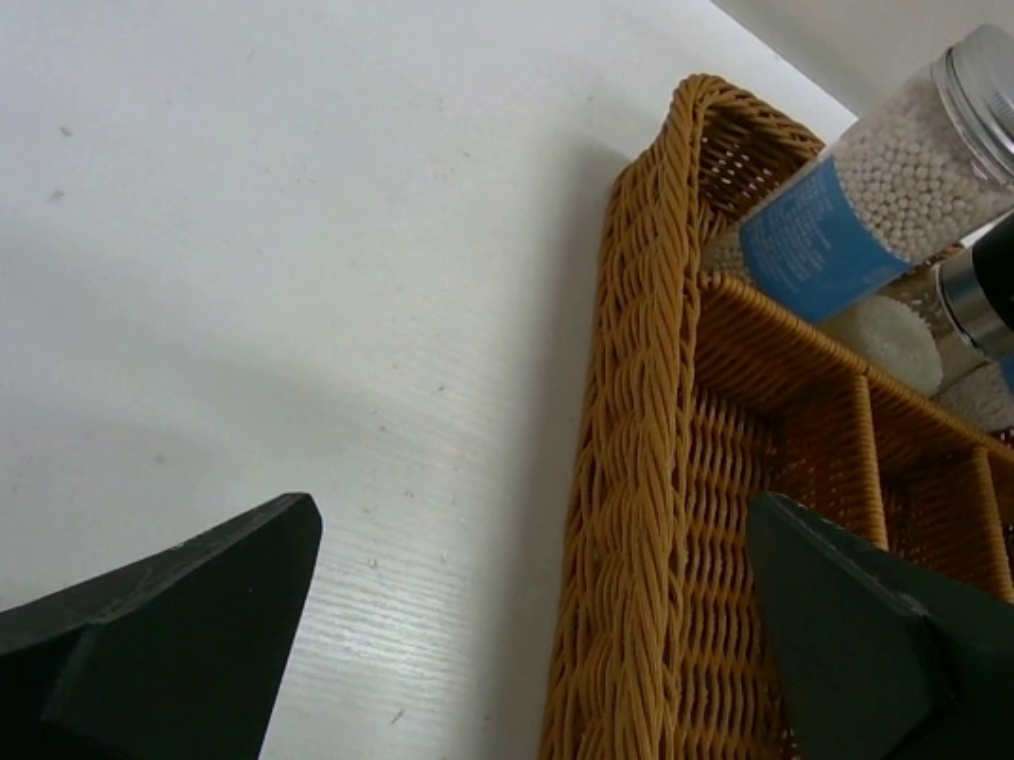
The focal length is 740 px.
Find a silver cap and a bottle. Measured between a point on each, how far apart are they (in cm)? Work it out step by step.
Silver cap: pixel (1003, 95), depth: about 22.8 cm
Bottle: pixel (977, 135), depth: about 23.3 cm
Difference in the image plane: about 1.2 cm
Depth difference = 23.3 - 22.8 = 0.5 cm
Distance = sqrt(difference in the image plane^2 + depth difference^2) = sqrt(1.2^2 + 0.5^2) = 1.3 cm
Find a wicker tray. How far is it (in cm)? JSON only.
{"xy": [721, 399], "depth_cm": 32.8}
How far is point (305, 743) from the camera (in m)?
0.198
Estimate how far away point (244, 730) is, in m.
0.116
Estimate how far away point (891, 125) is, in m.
0.255
